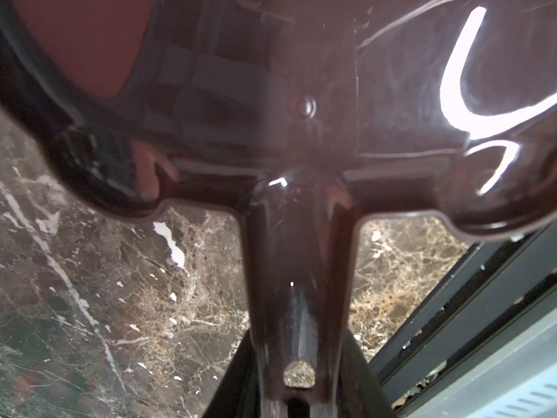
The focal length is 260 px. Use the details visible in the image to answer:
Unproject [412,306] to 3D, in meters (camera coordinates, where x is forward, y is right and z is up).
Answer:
(0.140, 0.076, -0.051)

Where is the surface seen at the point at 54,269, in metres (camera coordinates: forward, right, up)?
(0.175, -0.139, -0.035)

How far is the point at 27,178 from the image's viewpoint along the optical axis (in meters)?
0.135

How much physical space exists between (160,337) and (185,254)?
9.2 cm

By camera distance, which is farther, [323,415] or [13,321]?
[13,321]

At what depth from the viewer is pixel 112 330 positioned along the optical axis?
0.681ft

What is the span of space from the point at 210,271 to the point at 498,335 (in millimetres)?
168

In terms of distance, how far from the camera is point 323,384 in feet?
0.225

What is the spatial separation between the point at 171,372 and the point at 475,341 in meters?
0.231

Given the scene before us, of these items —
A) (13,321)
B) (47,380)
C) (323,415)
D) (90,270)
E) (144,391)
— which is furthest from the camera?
(47,380)

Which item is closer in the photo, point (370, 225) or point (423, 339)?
point (370, 225)

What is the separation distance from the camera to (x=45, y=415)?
0.356 meters

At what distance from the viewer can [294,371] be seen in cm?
7.6

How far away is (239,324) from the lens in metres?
0.176

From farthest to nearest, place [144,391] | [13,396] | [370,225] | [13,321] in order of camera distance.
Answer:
[13,396], [144,391], [13,321], [370,225]

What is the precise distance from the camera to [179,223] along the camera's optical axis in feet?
0.440

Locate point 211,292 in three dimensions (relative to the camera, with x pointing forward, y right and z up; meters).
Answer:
(0.162, -0.040, -0.047)

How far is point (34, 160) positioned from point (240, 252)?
0.103 meters

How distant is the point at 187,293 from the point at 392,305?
0.402 feet

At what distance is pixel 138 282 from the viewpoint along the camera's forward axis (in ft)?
0.550

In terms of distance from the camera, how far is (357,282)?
137mm

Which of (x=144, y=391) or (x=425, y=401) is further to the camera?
(x=144, y=391)

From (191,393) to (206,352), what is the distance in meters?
0.077
